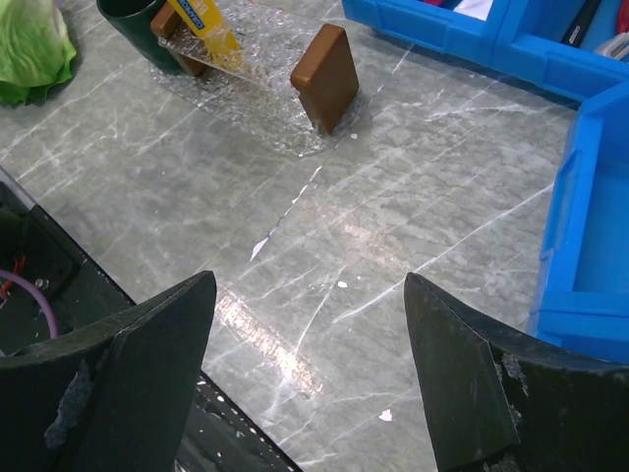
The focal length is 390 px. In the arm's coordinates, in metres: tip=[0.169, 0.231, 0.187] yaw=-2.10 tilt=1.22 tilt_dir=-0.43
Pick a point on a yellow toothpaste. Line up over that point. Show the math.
Yellow toothpaste: pixel (206, 20)
Where the gripper would land: (379, 325)
Gap right in the picture: about -0.130 m
Gap up in the picture: about 0.267 m
Picture right, in the arm's axes = (cos(yaw), sin(yaw)) = (cos(-2.10), sin(-2.10)) = (-0.505, -0.863)
Picture up, in the arm's axes = (-sin(yaw), cos(yaw)) = (0.863, -0.505)
Move = gap right * picture right + gap up * picture up = -0.130 * (-0.505, -0.863) + 0.267 * (0.863, -0.505) = (0.296, -0.023) m
Goal = tip + move = (0.169, 0.231) + (0.296, -0.023) = (0.465, 0.208) m
Distance to move = sqrt(0.296^2 + (-0.023)^2) = 0.297 m
Lined up before the move (within 0.02 m)? 0.297 >= 0.02, so no
